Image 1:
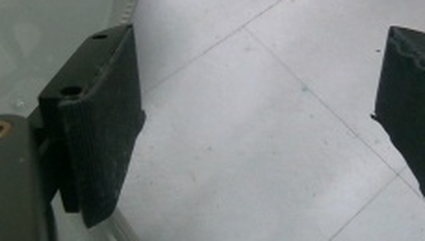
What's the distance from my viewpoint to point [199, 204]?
It's roughly 6.2in from the lens.

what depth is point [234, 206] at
I'd estimate 6.1in.

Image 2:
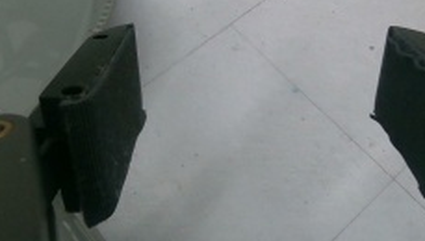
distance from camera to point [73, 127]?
Close to 3.0in.

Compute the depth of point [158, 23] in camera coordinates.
The camera is 7.2in from point [158, 23].

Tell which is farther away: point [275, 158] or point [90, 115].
Point [275, 158] is further away.

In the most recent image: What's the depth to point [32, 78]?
It's roughly 6.9in from the lens.

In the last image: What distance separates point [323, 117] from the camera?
Roughly 6.3in from the viewpoint.

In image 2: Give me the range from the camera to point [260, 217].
I'd say 5.8in.

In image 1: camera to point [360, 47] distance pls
7.1in from the camera.

